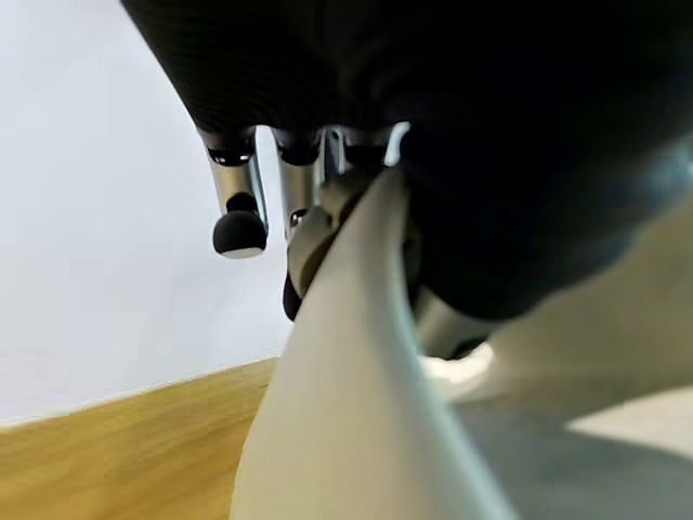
**How far does the point at (x=646, y=99) lie from the point of view of this shot?**
I'd estimate 3.8 centimetres.

**Out of the point at (x=510, y=371) and the point at (x=429, y=295), which is closer in?**
The point at (x=429, y=295), it seems.

**the point at (x=615, y=485) further from lens than the point at (x=155, y=471)
Yes or no?**
Yes.

**Based on this photo, what's the distance between the point at (x=604, y=440) and the point at (x=646, y=99)?**
Close to 20.2 centimetres.

**What depth does the camera see the point at (x=604, y=440) at?**
It's roughly 17.9 centimetres from the lens.

**Estimate the camera's range to the point at (x=345, y=184).**
Estimated at 8.5 centimetres.

**Estimate how far the point at (x=615, y=485) lies from the point at (x=429, y=295) in the physical scene.**
It comes to 16.9 centimetres.

